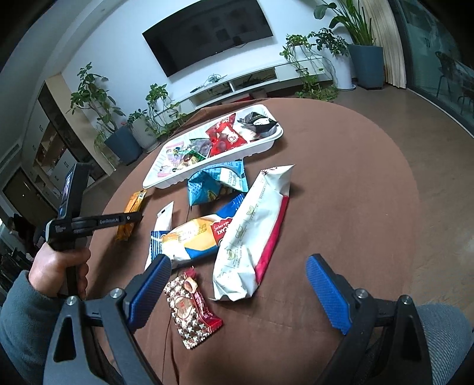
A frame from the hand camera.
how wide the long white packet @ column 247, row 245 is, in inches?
2 in.
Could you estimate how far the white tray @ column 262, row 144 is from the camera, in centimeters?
29 cm.
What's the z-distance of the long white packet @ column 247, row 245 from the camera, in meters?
0.17 m.
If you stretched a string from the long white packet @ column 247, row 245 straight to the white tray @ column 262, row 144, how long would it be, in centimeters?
18 cm.
